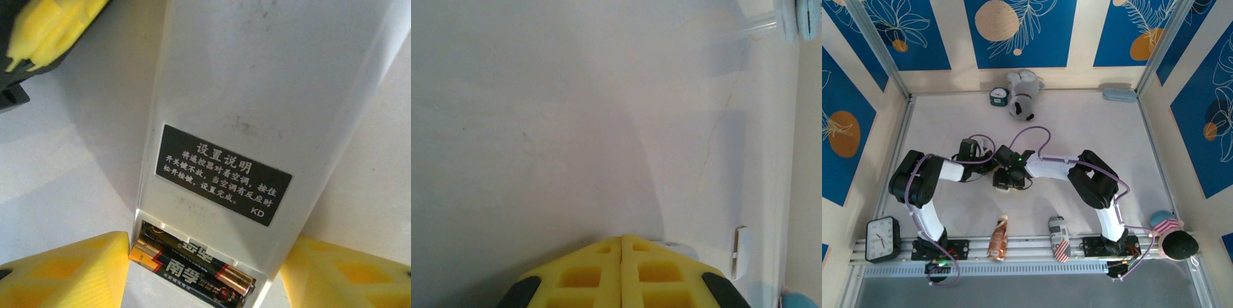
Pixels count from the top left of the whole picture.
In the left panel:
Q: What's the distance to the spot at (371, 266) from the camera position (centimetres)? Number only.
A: 7
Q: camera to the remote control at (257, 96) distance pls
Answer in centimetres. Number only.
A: 6
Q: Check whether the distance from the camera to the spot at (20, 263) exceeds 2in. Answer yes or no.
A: Yes
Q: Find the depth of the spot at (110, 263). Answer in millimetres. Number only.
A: 76
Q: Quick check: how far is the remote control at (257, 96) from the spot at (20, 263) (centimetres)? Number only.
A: 7
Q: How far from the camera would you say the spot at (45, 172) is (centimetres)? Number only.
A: 13
